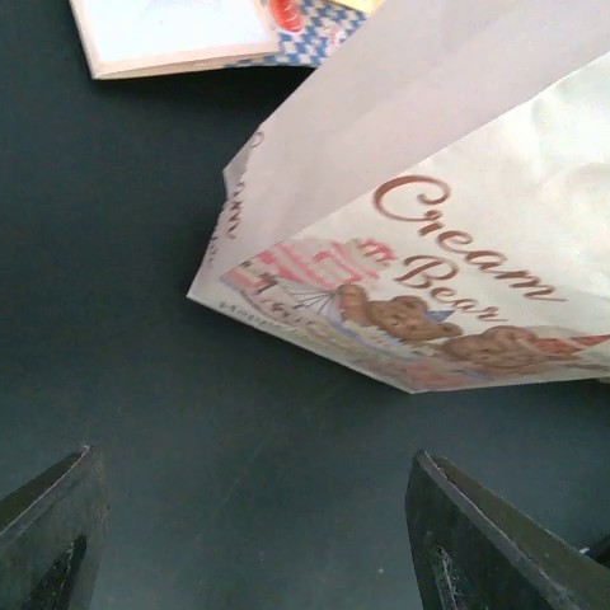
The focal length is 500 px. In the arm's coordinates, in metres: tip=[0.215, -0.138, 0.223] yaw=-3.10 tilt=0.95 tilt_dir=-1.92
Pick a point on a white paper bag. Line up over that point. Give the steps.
White paper bag: at (439, 221)
Where the gripper would land: (75, 506)
Error right in the picture ≈ 0.082 m
Error up in the picture ≈ 0.095 m
Picture right, in the arm's axes = (cos(yaw), sin(yaw)) = (cos(-3.10), sin(-3.10)) = (-0.999, -0.042)
Picture up, in the arm's axes = (-sin(yaw), cos(yaw)) = (0.042, -0.999)
Move = error right · picture right + error up · picture up = 0.082 · (-0.999, -0.042) + 0.095 · (0.042, -0.999) = (-0.078, -0.098) m
Target = tip + move = (0.215, -0.138) + (-0.078, -0.098) = (0.137, -0.236) m
Distance to move = √((-0.078)² + (-0.098)²) = 0.125 m
Lined up to begin with (within 0.02 m)? 0.125 ≥ 0.02, so no
